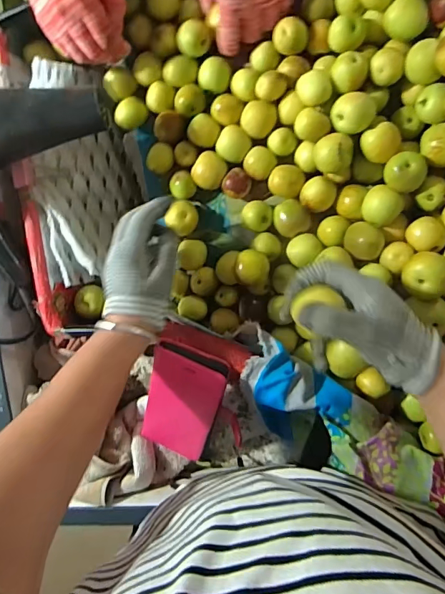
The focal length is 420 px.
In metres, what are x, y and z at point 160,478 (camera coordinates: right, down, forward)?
(-0.076, 0.222, 0.529)

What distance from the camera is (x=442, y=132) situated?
0.384m

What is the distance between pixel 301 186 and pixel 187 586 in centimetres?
36.9

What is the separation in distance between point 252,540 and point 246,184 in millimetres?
352

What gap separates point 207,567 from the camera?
0.802 ft

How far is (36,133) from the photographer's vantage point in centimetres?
41.2

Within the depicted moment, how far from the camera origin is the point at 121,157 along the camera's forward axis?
0.580 metres

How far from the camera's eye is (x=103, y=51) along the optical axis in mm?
446

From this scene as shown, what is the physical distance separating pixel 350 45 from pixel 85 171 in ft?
1.148

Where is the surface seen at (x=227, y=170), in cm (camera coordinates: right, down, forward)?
(0.6, -14.5, 47.9)

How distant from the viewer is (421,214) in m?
0.417

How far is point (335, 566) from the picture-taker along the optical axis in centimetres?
23.2

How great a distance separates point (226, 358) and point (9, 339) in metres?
0.276

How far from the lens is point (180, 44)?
45.4 centimetres

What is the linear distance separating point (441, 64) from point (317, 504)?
36.6 cm

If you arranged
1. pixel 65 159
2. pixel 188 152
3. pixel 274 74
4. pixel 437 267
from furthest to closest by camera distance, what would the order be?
pixel 65 159
pixel 188 152
pixel 274 74
pixel 437 267

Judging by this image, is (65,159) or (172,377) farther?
(65,159)

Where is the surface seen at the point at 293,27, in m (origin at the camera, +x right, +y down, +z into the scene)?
(0.073, -0.274, 0.420)

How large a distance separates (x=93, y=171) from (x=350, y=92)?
0.335m

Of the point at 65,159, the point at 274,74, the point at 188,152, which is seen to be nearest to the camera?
the point at 274,74

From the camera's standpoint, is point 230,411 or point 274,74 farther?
point 230,411

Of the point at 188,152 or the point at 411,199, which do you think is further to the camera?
the point at 188,152

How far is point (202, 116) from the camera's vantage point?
1.540ft
